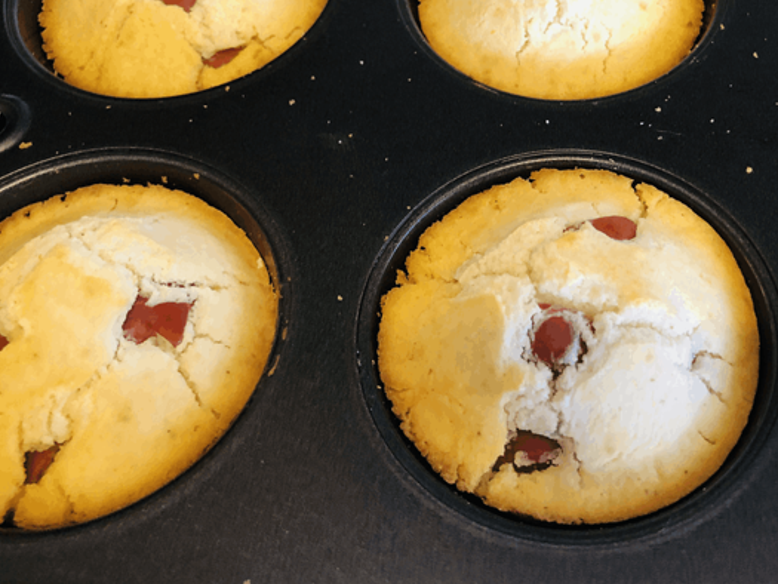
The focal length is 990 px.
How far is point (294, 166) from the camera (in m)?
0.184
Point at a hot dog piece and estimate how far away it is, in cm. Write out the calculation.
Pixel: (156, 320)
Edge pixels: (122, 325), (188, 317)
Span in the image = √((188 - 122)² + (325 - 317)²) = 66 px
Actual span ≈ 1.2 cm
Depth = focal length · actual span / span in the image = 990 · 1.2 / 66 = 18.0 cm
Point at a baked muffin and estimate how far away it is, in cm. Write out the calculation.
Pixel: (572, 347)
Edge pixels: (383, 326), (756, 368)
Span in the image = √((756 - 383)² + (368 - 326)²) = 375 px
Actual span ≈ 6.4 cm
Depth = focal length · actual span / span in the image = 990 · 6.4 / 375 = 16.9 cm
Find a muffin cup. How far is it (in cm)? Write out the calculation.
Pixel: (535, 526)
Edge pixels: (360, 304), (775, 405)
Span in the image = √((775 - 360)² + (405 - 304)²) = 427 px
Actual span ≈ 7.3 cm
Depth = focal length · actual span / span in the image = 990 · 7.3 / 427 = 16.9 cm
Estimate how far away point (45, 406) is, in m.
0.162
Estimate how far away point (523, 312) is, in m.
0.168
